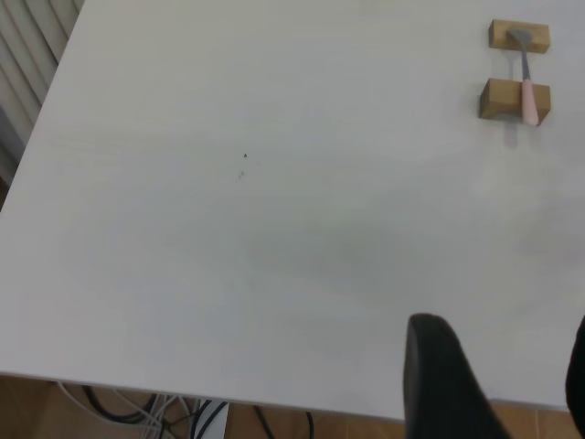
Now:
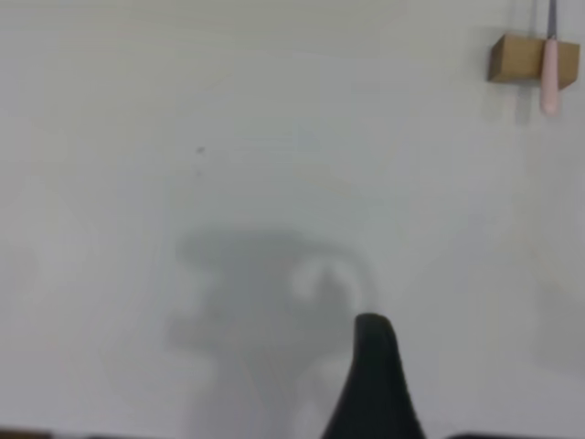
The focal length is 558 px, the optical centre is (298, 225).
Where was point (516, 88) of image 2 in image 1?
[503, 123]
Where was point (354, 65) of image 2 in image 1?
[370, 103]
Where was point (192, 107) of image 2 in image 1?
[238, 128]
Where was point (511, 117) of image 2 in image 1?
[501, 142]
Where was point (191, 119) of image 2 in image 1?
[237, 136]
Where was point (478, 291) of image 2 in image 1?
[488, 272]
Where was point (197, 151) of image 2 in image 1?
[240, 158]
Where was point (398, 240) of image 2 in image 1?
[413, 230]
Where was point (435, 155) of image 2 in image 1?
[441, 166]
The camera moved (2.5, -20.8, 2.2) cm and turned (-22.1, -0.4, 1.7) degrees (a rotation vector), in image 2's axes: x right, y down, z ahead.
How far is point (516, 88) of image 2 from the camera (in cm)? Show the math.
In image 1: (503, 123)
Lens distortion: small
With the camera's turn undone = (503, 123) rotated by (22.1, 0.4, -1.7) degrees = (535, -138)
Shift in y = -138 - 88 = -226 px
Pixels from centre = -138 - 225 = -363 px
Depth = (focal length * move down - pixels from centre * move ahead) / shift = (558 * (-20.8) - (-363) * 2.2) / (-226) = (-11606.4 - (-798.6)) / (-226) = -10807.8 / (-226) = 47.8 cm
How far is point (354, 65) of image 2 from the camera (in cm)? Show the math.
In image 1: (370, 103)
Lens distortion: small
With the camera's turn undone = (370, 103) rotated by (22.1, 0.4, -1.7) degrees = (380, -161)
Shift in y = -161 - 65 = -226 px
Pixels from centre = -161 - 225 = -386 px
Depth = (focal length * move down - pixels from centre * move ahead) / shift = (558 * (-20.8) - (-386) * 2.2) / (-226) = (-11606.4 - (-849.2)) / (-226) = -10757.2 / (-226) = 47.6 cm
